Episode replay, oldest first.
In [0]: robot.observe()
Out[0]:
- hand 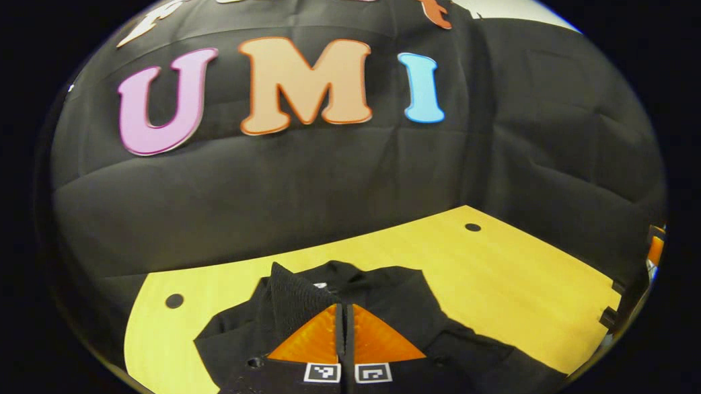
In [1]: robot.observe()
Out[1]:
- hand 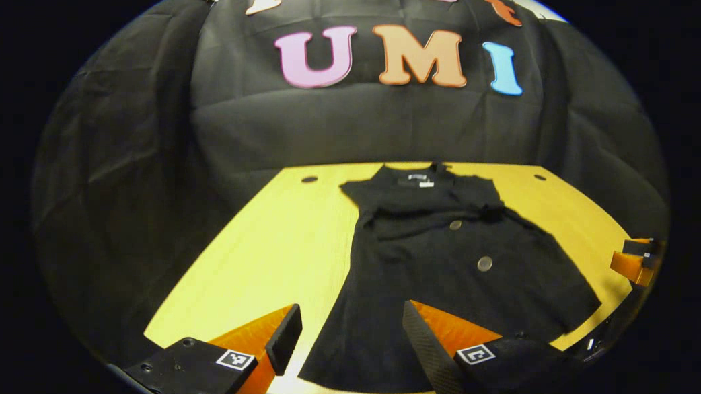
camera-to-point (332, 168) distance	70.2 cm
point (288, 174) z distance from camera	68.4 cm
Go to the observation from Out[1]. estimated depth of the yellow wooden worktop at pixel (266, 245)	32.9 cm
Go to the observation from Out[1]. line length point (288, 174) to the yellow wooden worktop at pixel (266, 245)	40.3 cm
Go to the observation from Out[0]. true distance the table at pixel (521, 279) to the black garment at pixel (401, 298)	30.6 cm
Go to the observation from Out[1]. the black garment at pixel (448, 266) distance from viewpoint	25.0 cm
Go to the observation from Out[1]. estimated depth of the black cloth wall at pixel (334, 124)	70.7 cm
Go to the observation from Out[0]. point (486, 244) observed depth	49.4 cm
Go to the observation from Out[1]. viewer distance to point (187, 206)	62.8 cm
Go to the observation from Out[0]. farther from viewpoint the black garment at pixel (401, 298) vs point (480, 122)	point (480, 122)
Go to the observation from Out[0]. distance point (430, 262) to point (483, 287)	14.6 cm
